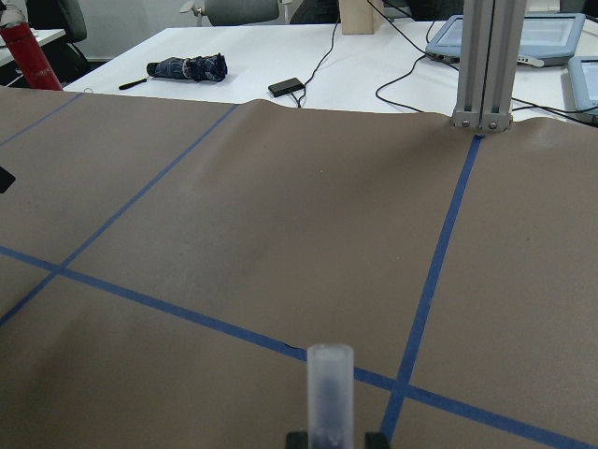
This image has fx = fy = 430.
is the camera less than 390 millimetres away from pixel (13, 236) Nope.
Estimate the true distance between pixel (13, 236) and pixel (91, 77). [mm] 917
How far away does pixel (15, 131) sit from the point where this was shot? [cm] 82.9
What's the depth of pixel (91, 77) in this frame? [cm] 131.7
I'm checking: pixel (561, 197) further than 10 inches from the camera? Yep.
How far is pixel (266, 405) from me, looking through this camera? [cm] 33.6
